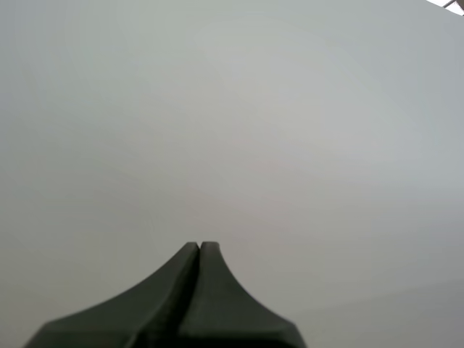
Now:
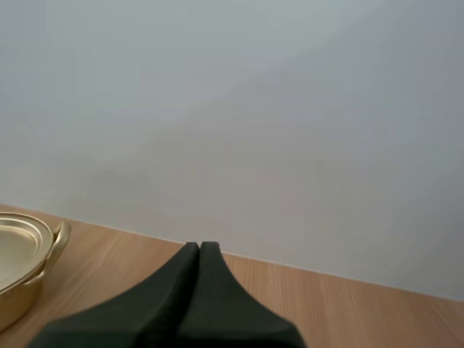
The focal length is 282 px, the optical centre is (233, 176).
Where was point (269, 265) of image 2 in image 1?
out of view
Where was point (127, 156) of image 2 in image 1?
out of view
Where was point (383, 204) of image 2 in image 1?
out of view
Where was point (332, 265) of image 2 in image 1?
out of view
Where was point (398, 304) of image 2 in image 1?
out of view
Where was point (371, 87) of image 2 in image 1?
out of view
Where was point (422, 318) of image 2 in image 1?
out of view
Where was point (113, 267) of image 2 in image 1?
out of view
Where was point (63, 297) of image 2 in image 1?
out of view
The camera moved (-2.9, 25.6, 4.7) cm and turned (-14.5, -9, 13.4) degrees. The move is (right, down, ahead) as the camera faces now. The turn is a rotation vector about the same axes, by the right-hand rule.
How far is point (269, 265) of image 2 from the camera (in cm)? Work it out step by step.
Match in image 1: out of view, so can't triangulate
Depth by eye ≈ 46.0 cm
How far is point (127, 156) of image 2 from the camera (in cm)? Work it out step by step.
Match in image 1: out of view, so can't triangulate
Depth by eye ≈ 43.3 cm
